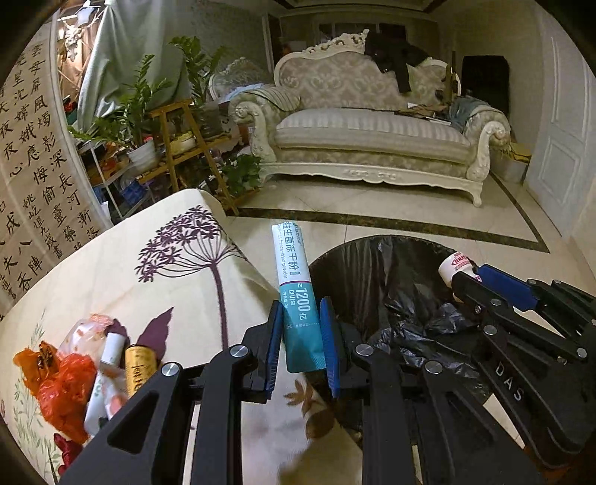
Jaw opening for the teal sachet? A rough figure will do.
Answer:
19 mm.
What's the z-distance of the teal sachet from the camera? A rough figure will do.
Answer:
125 mm.
